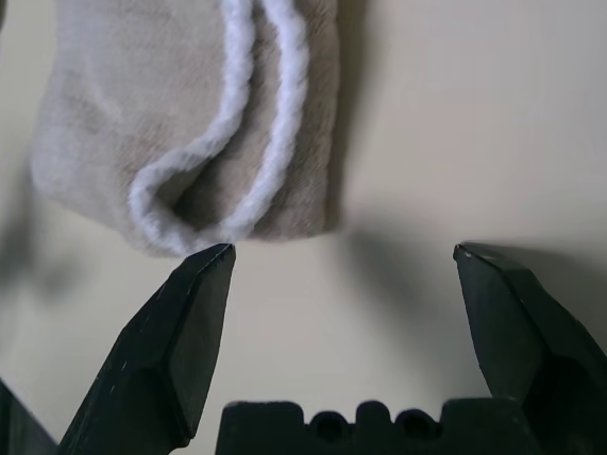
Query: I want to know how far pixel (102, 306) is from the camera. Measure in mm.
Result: 253 mm
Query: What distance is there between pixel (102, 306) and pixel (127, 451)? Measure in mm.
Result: 206 mm
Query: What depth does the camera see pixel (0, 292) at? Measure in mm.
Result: 349 mm
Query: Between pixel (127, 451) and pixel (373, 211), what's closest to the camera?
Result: Pixel (127, 451)
